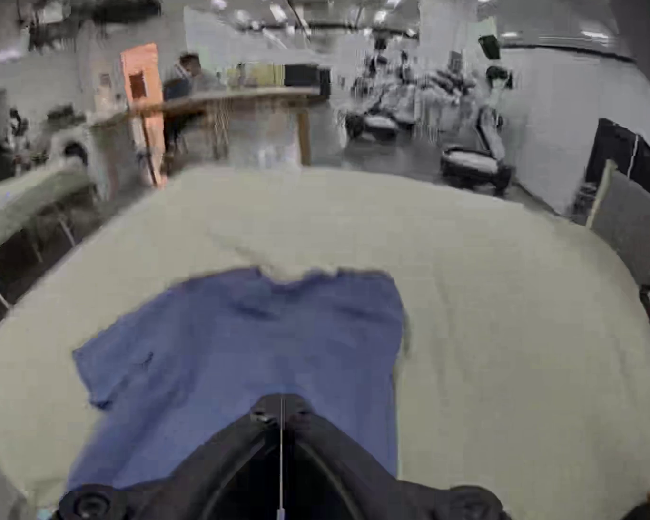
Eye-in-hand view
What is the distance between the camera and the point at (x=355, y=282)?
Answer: Close to 47.7 cm.
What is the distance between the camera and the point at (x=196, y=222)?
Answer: Close to 64.6 cm.
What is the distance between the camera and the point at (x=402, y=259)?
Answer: Close to 57.8 cm.
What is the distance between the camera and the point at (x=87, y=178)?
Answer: Close to 117.6 cm.
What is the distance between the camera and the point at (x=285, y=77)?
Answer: Close to 656.0 cm.
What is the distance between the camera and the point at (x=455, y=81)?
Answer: Close to 177.2 cm.
